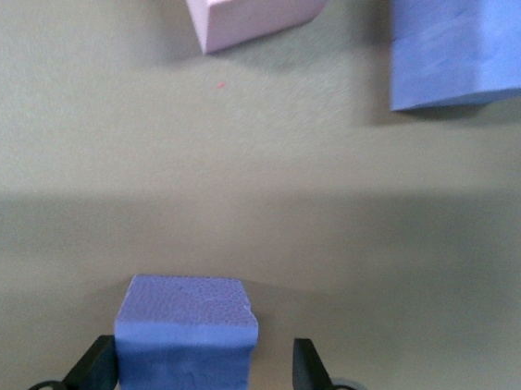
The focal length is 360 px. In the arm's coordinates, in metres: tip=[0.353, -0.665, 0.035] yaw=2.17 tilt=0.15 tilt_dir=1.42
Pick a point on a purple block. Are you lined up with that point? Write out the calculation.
Purple block: at (186, 330)
Going straight down, the gripper lands at: (205, 361)
Offset right in the picture ≈ -0.008 m
Offset up in the picture ≈ 0.024 m
Picture right, in the arm's axes = (cos(yaw), sin(yaw)) = (cos(2.17), sin(2.17)) = (-0.564, 0.826)
Picture up, in the arm's axes = (-sin(yaw), cos(yaw)) = (-0.826, -0.564)
Move = offset right × picture right + offset up × picture up = -0.008 × (-0.564, 0.826) + 0.024 × (-0.826, -0.564) = (-0.015, -0.020) m
Goal = tip + move = (0.353, -0.665) + (-0.015, -0.020) = (0.338, -0.685) m
Length of the move = √((-0.015)² + (-0.020)²) = 0.025 m
Lined up (within 0.02 m)? 0.025 ≥ 0.02, so no
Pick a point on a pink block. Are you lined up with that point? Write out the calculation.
Pink block: at (226, 23)
Going straight down, the gripper lands at: (205, 361)
Offset right in the picture ≈ 0.012 m
Offset up in the picture ≈ 0.143 m
Picture right, in the arm's axes = (cos(yaw), sin(yaw)) = (cos(2.17), sin(2.17)) = (-0.564, 0.826)
Picture up, in the arm's axes = (-sin(yaw), cos(yaw)) = (-0.826, -0.564)
Move = offset right × picture right + offset up × picture up = 0.012 × (-0.564, 0.826) + 0.143 × (-0.826, -0.564) = (-0.125, -0.071) m
Goal = tip + move = (0.353, -0.665) + (-0.125, -0.071) = (0.228, -0.736) m
Length of the move = √((-0.125)² + (-0.071)²) = 0.144 m
Lined up (within 0.02 m)? 0.144 ≥ 0.02, so no
